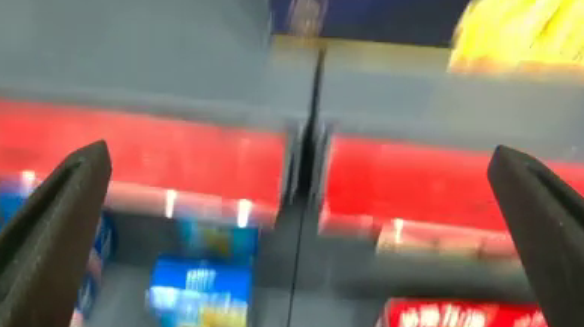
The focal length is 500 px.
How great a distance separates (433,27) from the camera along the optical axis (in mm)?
239

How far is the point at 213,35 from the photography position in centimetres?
26.0

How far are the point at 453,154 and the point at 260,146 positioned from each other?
86mm

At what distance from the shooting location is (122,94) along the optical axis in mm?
232

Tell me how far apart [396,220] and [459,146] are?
1.76 inches

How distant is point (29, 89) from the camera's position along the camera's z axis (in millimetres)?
231

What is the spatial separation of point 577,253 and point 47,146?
0.224 metres

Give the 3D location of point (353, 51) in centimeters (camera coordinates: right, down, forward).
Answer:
(3.1, -5.7, 25.5)

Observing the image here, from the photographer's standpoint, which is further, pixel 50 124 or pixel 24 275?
pixel 50 124

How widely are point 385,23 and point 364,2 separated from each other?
0.61 inches

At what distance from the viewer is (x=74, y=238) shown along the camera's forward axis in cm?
9.7

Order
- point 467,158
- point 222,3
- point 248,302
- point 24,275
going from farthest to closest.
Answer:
point 248,302 > point 222,3 > point 467,158 > point 24,275

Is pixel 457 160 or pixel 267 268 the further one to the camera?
pixel 267 268

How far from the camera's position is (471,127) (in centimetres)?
22.7

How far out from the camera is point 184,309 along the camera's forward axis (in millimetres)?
504

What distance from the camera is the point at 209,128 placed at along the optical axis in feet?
0.743

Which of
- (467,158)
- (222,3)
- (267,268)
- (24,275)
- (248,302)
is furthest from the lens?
(267,268)

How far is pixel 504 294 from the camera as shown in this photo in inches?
25.06

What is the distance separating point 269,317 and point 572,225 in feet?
1.813

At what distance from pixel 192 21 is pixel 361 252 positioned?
46.7 cm

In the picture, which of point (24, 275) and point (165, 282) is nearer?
point (24, 275)

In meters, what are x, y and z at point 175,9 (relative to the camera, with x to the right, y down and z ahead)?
(-0.065, -0.085, 0.272)

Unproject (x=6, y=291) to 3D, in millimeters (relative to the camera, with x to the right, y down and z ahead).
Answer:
(-47, 21, 78)
